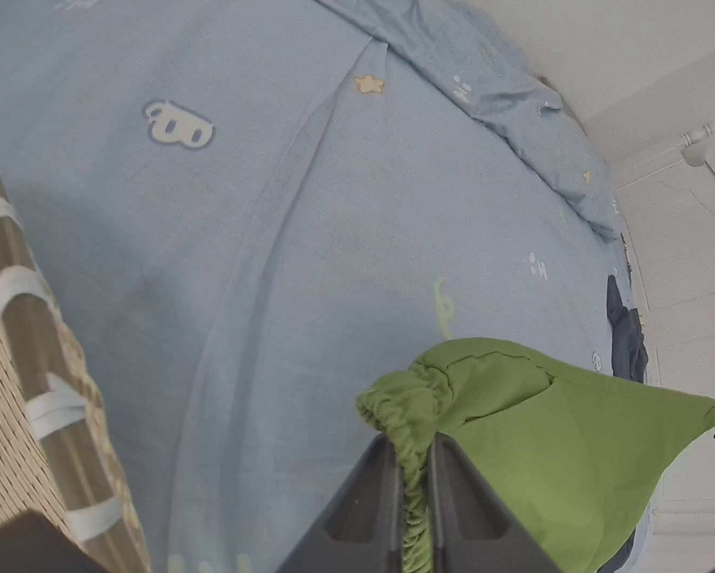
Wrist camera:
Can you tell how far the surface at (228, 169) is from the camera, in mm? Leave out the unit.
163
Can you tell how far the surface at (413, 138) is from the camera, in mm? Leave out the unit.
261
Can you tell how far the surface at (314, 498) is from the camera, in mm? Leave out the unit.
131
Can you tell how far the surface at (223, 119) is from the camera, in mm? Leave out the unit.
169
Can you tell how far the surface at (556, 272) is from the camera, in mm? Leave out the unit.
347
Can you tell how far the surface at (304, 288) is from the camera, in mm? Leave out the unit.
167
